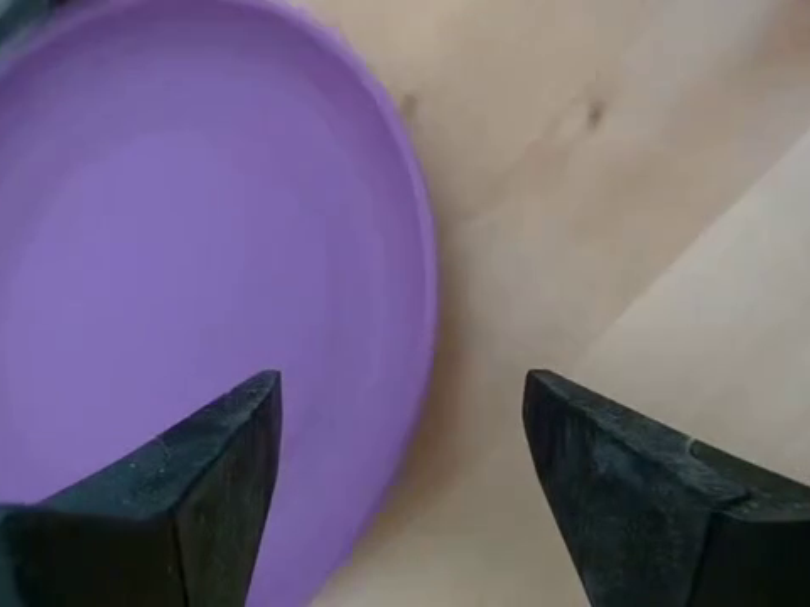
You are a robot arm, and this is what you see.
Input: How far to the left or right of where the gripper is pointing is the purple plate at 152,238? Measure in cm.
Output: 7.7 cm to the left
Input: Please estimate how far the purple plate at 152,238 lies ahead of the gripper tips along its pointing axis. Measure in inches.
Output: About 3.1 in
